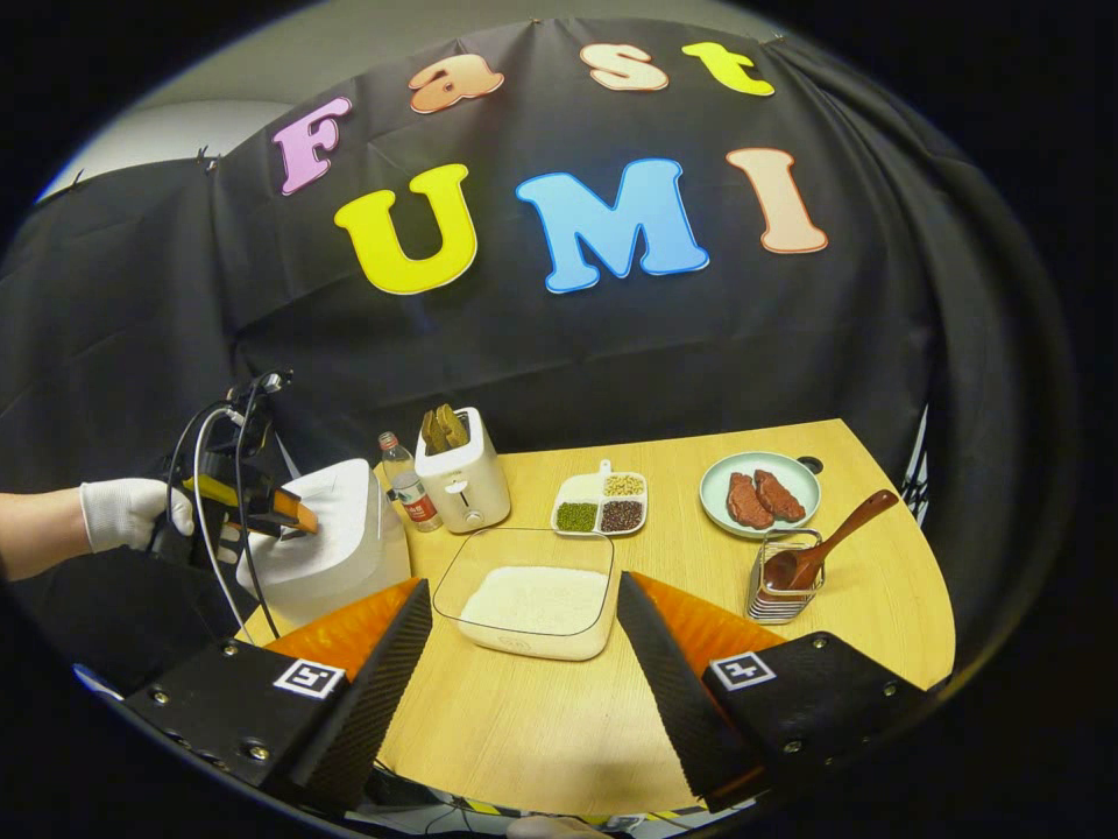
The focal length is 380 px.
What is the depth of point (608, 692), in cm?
31.2
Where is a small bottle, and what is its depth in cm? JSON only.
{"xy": [405, 481], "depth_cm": 60.9}
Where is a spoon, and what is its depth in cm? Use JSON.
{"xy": [793, 566], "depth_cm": 29.4}
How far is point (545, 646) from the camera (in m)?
0.35
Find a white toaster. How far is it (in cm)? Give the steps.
Location: (462, 476)
Endpoints: (425, 489), (497, 457)
Size in pixels = √((497 − 425)² + (489 − 457)²) = 79 px
Real size ≈ 12.9 cm
Distance = focal length × real size ÷ size in pixels = 380 × 12.9 ÷ 79 = 62.1 cm
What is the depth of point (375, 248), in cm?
71.5
